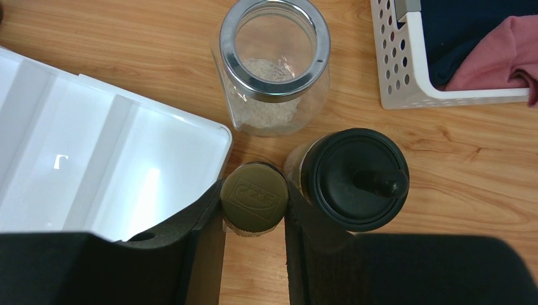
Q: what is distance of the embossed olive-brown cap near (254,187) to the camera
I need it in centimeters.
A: 11.3cm
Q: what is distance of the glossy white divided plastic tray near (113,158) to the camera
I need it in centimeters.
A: 25.3cm
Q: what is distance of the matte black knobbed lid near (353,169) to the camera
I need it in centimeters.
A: 15.7cm
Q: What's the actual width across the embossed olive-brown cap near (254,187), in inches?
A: 1.1in
